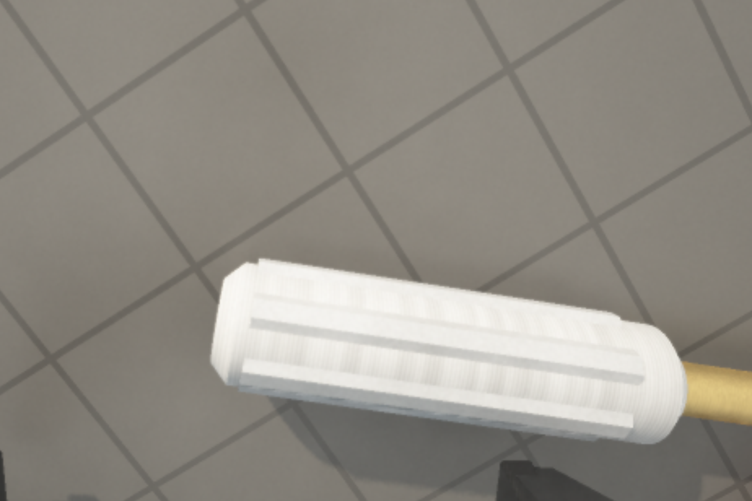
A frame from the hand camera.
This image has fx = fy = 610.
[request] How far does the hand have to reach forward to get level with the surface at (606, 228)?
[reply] around 1.5 cm
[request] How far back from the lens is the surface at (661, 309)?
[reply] around 11.1 cm
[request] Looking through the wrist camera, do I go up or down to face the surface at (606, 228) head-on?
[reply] up
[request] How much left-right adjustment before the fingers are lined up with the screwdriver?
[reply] 3.5 cm right
